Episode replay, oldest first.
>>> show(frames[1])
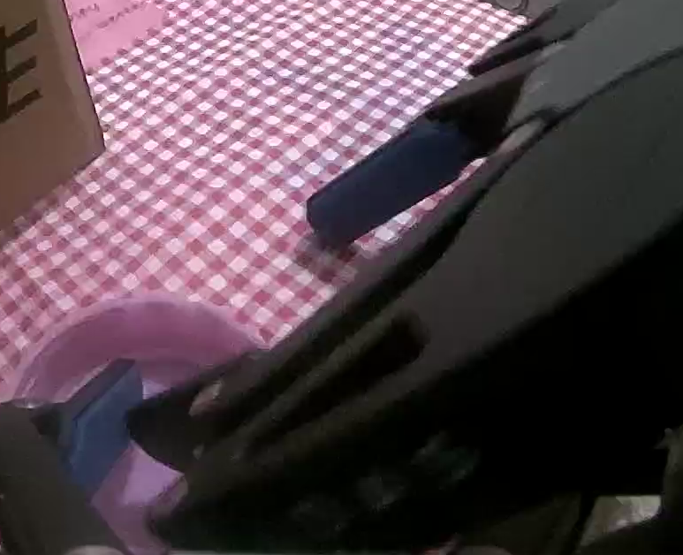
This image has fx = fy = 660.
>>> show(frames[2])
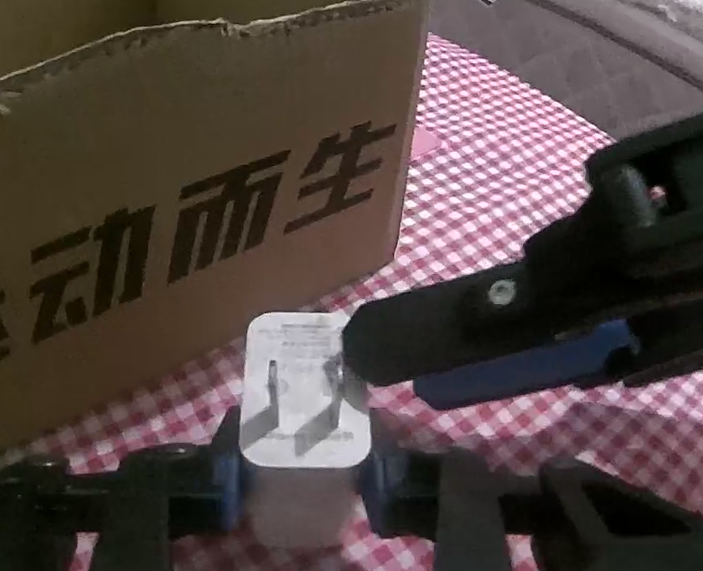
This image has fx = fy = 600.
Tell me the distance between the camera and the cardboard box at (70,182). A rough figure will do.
12 cm.
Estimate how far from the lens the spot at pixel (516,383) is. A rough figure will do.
14 cm.
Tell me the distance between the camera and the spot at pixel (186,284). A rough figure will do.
17 cm.
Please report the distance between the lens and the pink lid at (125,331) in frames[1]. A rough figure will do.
17 cm.
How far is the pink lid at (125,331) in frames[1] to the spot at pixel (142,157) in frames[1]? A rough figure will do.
9 cm.
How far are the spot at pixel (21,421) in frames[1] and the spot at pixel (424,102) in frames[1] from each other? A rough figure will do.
20 cm.
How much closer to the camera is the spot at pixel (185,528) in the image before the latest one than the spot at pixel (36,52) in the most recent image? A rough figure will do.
20 cm.
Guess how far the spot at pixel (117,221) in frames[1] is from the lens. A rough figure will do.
21 cm.
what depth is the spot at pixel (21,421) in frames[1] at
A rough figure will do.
10 cm.
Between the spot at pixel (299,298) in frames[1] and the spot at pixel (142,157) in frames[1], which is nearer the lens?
The spot at pixel (299,298) in frames[1].
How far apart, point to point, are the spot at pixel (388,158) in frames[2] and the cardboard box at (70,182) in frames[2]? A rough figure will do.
10 cm.
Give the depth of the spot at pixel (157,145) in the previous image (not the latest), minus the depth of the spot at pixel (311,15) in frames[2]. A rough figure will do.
10 cm.
